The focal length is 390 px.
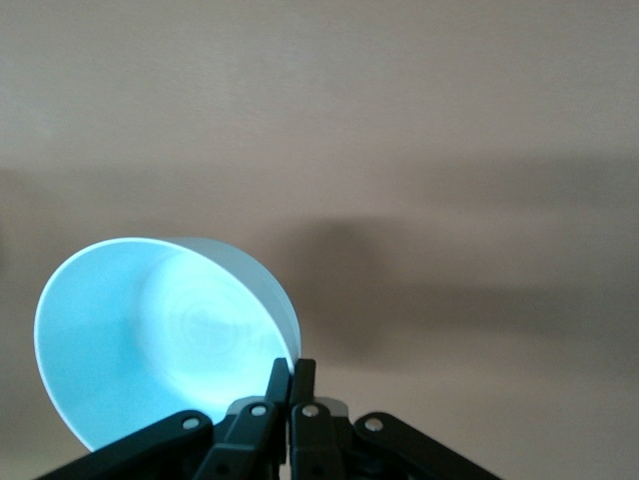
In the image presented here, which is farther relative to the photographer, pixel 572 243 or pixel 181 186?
pixel 181 186

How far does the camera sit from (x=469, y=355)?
0.28 metres

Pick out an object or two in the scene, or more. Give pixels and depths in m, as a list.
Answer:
- blue bowl (151, 339): 0.194 m

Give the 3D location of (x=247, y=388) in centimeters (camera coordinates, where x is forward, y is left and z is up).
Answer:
(19.3, 3.8, -7.4)

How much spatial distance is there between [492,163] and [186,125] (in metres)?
0.21

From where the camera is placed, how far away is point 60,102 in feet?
0.98

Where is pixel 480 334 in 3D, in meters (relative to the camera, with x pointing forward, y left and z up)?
(0.272, -0.112, -0.066)

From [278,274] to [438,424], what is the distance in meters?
0.17

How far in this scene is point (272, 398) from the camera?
127mm

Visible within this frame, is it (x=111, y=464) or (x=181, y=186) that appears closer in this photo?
(x=111, y=464)

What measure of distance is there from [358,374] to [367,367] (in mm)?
10

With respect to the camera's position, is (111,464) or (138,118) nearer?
(111,464)

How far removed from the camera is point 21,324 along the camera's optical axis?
38.2cm

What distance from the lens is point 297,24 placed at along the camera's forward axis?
243mm

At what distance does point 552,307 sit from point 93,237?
1.182 ft

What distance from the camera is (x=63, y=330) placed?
0.537ft

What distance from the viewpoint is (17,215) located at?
343 millimetres

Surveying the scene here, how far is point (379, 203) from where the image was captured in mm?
263
